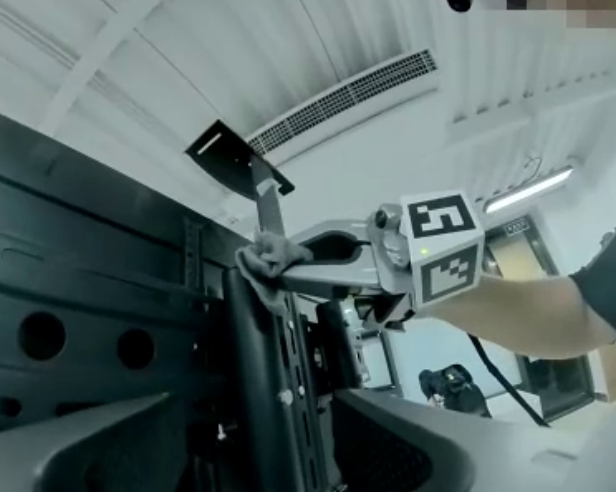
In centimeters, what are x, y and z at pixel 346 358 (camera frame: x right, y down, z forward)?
(6.5, 17.5, 37.3)

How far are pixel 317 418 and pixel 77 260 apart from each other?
33.7cm

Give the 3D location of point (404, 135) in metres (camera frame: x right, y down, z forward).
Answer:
(0.646, -0.728, 1.595)

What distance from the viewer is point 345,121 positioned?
4.702 feet

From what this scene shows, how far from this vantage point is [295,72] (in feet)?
4.481

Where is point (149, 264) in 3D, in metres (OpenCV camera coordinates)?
(-0.197, 0.020, 0.274)

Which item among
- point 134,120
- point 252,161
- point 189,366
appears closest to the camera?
point 189,366

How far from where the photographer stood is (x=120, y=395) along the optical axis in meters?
0.119

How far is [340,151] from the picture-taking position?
162.4 centimetres

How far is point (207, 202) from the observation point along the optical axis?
79.62 inches

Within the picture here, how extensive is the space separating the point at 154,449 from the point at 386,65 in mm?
1639

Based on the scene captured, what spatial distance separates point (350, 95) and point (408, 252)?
137.0 centimetres

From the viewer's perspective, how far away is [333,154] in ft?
5.362

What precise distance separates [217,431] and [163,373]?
0.084 m

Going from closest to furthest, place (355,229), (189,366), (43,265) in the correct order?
(43,265) → (189,366) → (355,229)

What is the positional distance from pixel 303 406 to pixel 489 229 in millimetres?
4222

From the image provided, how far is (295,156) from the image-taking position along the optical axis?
1594mm

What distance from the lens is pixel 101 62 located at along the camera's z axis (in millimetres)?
901

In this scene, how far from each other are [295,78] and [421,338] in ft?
11.323

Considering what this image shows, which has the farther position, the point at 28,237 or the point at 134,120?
the point at 134,120

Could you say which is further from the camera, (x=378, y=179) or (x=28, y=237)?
(x=378, y=179)

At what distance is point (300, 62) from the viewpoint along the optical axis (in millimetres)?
1318

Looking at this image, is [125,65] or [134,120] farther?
[134,120]
